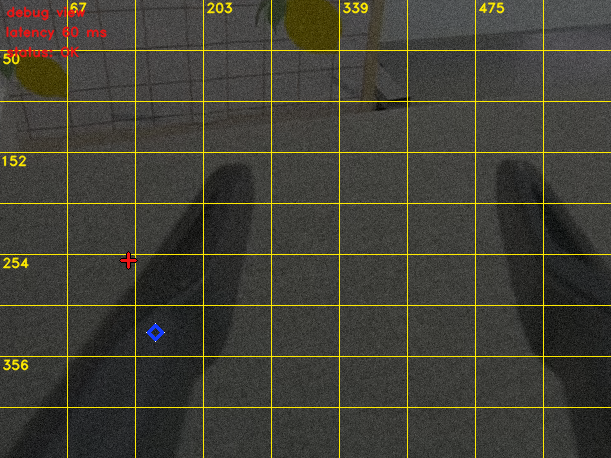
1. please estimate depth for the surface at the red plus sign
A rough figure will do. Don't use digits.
Twenty-two centimetres.
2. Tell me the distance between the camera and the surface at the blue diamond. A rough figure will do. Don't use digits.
Eight centimetres.
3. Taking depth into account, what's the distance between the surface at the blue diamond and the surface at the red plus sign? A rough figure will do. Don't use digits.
Fifteen centimetres.
